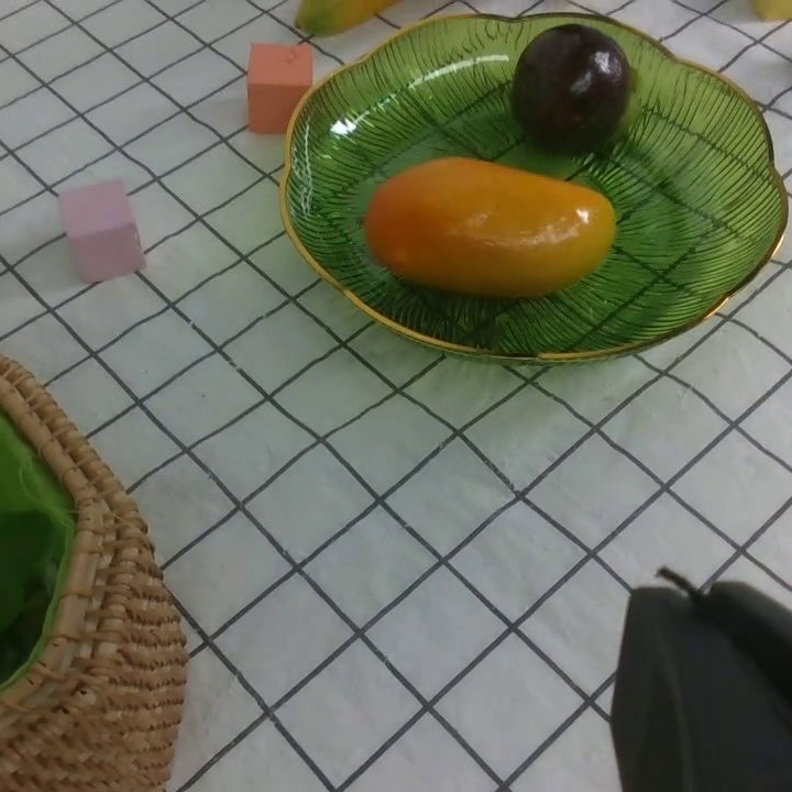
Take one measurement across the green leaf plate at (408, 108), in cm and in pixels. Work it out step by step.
True size ~ 25.4 cm
Edge pixels: (281, 188), (784, 188)
Size in pixels = 784 - 281 = 503 px
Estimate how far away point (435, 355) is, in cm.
50.4
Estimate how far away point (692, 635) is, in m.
0.10
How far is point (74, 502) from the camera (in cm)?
31.1
